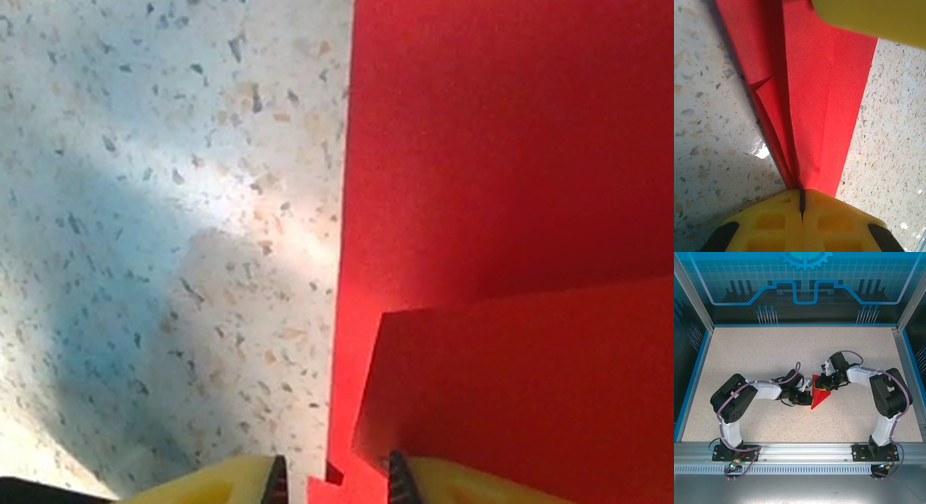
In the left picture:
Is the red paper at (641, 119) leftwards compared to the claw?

nope

